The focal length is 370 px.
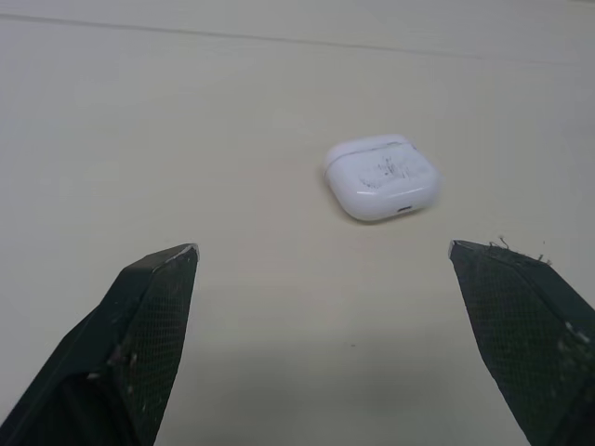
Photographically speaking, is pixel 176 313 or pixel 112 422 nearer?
pixel 112 422

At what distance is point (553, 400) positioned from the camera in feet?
0.21

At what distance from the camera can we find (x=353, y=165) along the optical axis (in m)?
0.17

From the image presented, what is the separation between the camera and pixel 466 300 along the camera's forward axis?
0.309 ft

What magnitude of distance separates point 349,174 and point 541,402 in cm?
11.4

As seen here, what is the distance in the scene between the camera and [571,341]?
0.195ft

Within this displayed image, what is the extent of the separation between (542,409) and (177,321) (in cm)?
7.4

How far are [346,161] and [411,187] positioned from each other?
31 mm

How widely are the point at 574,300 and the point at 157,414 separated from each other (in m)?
0.08

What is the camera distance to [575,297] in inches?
2.55

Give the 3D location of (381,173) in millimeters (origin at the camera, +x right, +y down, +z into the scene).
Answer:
(36, -23, 164)

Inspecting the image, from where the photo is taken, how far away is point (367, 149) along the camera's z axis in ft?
0.56

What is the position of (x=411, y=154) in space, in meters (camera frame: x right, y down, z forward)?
(0.052, -0.033, 0.172)

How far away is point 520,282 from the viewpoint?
0.234 feet

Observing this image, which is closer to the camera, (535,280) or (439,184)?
(535,280)

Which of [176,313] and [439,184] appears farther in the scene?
[439,184]

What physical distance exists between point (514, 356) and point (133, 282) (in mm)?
76

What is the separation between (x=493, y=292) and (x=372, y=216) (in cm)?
8.6

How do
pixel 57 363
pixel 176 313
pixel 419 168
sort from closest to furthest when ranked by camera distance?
pixel 57 363 < pixel 176 313 < pixel 419 168

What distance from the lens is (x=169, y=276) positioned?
0.262 ft

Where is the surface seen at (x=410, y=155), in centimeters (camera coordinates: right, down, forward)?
(5.2, -3.3, 17.1)

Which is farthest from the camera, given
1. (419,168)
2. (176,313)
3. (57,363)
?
(419,168)

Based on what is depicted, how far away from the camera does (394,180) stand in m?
0.16
